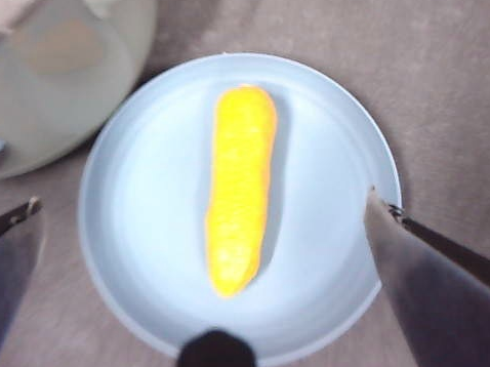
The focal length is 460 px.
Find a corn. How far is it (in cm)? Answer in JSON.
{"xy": [240, 187], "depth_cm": 27.4}
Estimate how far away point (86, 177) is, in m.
0.31
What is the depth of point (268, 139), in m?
0.29
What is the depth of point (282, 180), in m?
0.30
